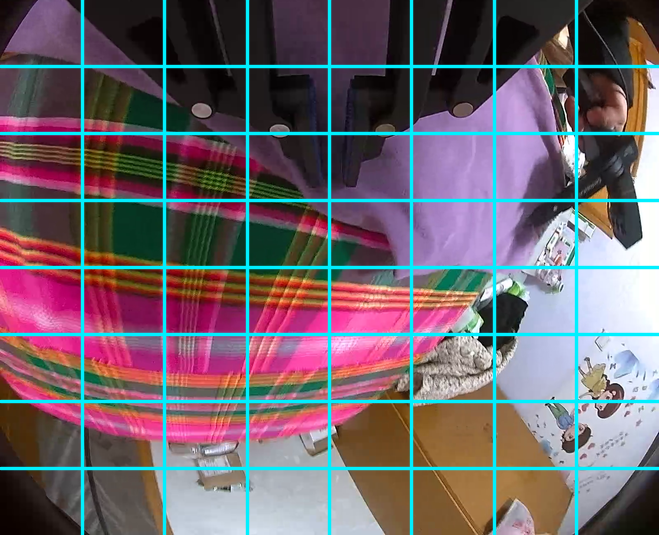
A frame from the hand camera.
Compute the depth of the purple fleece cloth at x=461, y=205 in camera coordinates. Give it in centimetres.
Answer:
18 cm
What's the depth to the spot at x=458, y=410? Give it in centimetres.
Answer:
87 cm
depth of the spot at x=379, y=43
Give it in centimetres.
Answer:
10 cm
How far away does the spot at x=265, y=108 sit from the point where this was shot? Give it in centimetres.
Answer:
7 cm
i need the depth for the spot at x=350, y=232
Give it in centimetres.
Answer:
17 cm
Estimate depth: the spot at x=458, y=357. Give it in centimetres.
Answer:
71 cm
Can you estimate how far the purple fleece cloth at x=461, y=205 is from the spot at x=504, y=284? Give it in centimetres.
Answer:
75 cm
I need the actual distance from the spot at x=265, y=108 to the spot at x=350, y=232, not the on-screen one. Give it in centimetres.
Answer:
11 cm
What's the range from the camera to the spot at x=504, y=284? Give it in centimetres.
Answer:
72 cm
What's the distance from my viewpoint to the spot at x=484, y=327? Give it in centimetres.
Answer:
74 cm
